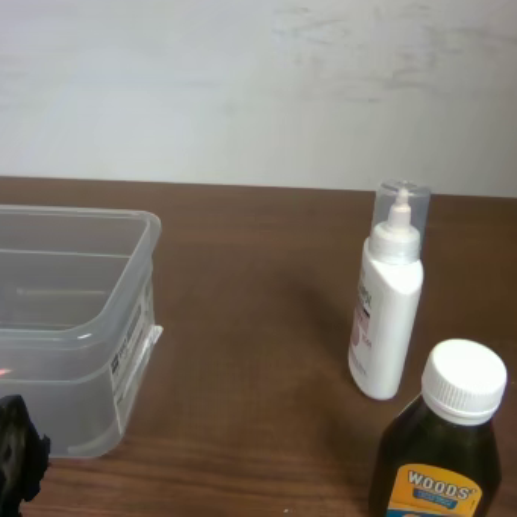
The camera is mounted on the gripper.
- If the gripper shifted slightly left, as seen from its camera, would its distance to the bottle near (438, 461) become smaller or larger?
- Larger.
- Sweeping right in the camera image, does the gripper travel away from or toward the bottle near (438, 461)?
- Toward.
